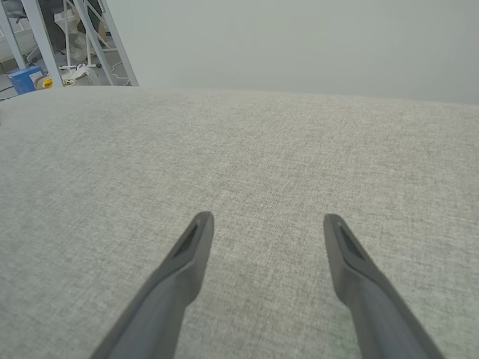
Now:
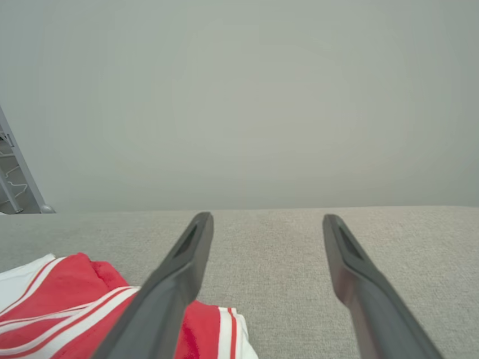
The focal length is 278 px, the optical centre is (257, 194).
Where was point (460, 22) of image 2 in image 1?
out of view
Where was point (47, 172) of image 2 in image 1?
[140, 47]
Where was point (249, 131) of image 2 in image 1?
out of view
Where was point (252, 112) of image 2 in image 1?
out of view
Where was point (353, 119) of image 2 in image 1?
out of view
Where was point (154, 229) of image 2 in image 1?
[273, 107]
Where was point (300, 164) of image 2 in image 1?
out of view
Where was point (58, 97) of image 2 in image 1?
out of view
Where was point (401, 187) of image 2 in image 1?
out of view
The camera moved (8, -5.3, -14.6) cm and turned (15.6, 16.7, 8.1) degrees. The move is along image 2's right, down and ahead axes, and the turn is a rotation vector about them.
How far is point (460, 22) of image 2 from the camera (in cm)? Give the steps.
Same point in image 1: out of view, so can't triangulate
Depth by eye: about 42.1 cm
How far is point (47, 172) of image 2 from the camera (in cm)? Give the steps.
Same point in image 1: (140, 47)
Lens distortion: small
Corrected for the turn = (140, 47) rotated by (-15.6, -16.7, -8.1) degrees = (29, 140)
Disparity in y = 140 - 172 = -32 px
Pixels from centre = 140 - 194 = -54 px
Depth = (focal length * move down - pixels from centre * move ahead) / disparity = (278 * (-5.3) - (-54) * (-14.6)) / (-32) = (-1473.4 - 788.4) / (-32) = -2261.8 / (-32) = 70.7 cm
